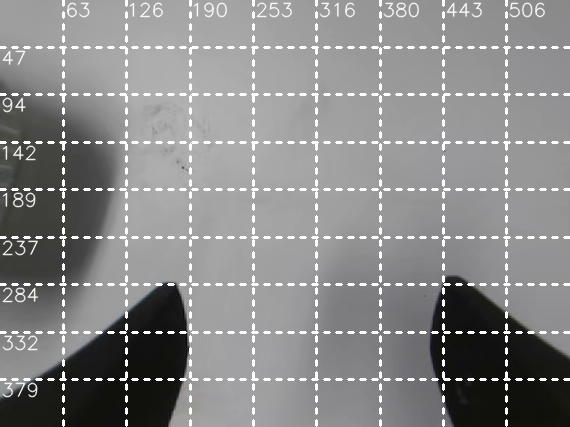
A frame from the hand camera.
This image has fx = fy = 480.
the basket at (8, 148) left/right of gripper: left
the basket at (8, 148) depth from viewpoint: 0.340 m
